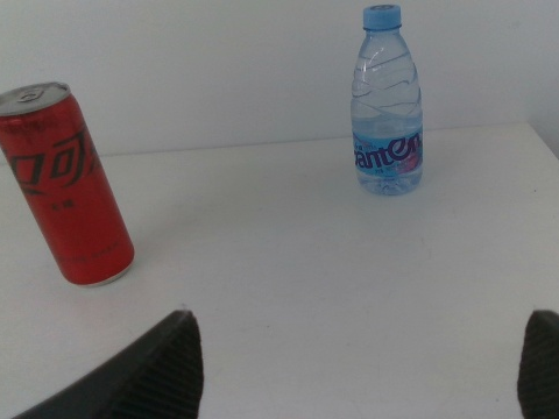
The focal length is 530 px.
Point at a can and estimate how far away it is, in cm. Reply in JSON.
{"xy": [63, 187], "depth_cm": 36.7}
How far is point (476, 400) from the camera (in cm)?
29.1
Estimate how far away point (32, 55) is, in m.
0.58
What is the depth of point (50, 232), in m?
0.39
